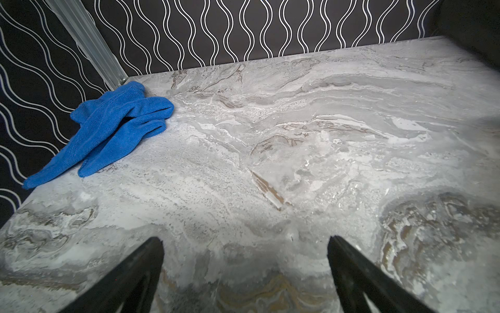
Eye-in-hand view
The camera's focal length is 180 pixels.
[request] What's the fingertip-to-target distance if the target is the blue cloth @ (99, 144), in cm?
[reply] 25.1
